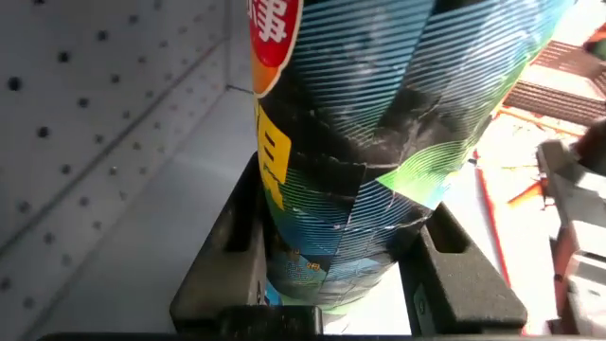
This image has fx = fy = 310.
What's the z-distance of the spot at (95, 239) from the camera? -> 18.7 cm
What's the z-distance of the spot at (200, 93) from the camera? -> 27.3 cm
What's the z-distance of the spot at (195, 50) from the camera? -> 24.4 cm
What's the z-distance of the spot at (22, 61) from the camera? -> 11.8 cm
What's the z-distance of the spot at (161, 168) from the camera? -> 24.0 cm
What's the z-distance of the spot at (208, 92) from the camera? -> 28.9 cm
